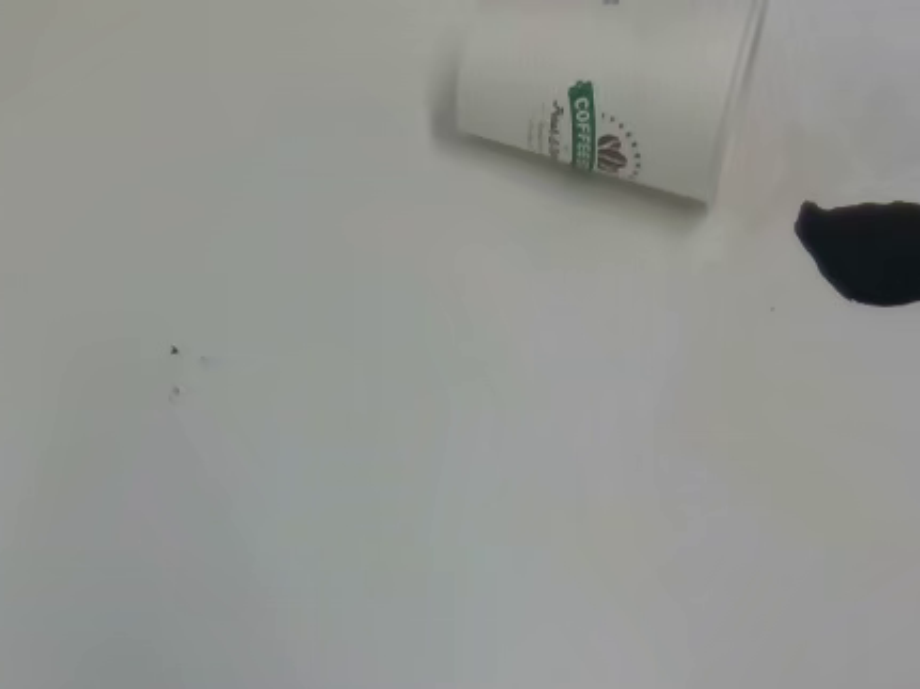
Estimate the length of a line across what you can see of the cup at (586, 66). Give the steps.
Real size ≈ 12.3 cm
Edge pixels: (465, 35), (730, 103)
Apparent size = √((730 - 465)² + (103 - 35)²) = 274 px
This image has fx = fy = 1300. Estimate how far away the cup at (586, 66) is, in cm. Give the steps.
Distance = focal length · real size / apparent size = 1300 · 12.3 / 274 = 58.4 cm
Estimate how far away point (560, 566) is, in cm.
51.8
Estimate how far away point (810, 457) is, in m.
0.539
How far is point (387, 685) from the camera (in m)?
0.496
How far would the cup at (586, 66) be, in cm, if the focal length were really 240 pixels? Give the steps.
Distance = focal length · real size / apparent size = 240 · 12.3 / 274 = 10.8 cm
